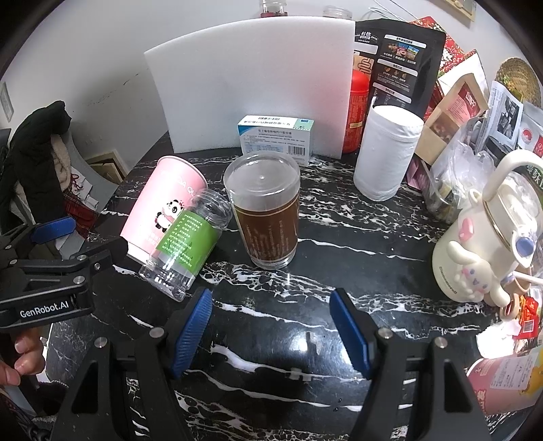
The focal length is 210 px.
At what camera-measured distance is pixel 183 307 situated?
0.22m

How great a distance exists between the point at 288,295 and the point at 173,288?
12.2 cm

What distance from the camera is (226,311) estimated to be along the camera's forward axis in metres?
0.21

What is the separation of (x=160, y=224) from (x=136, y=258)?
5.1cm

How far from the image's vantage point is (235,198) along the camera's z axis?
15.1cm

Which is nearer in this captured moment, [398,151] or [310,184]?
[398,151]

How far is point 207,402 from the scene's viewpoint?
6.12 inches

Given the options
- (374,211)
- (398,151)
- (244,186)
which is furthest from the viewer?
(374,211)

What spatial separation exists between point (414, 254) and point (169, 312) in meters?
0.32

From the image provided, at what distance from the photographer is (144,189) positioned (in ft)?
0.78

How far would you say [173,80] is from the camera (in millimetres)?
271

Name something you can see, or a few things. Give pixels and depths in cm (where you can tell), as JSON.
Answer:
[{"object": "white roll", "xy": [387, 153], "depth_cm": 22.1}, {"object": "cream kettle", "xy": [482, 237]}, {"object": "brown band", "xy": [263, 210]}]

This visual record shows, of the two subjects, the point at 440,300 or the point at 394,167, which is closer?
the point at 440,300

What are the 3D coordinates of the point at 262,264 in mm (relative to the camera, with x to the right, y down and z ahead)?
(-8, 33, 228)

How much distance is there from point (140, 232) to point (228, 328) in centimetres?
14.8

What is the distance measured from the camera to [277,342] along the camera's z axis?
19.2 cm

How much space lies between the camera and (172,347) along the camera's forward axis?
6.8cm

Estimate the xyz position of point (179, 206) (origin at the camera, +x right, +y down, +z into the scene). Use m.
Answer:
(-0.113, -0.034, 0.243)
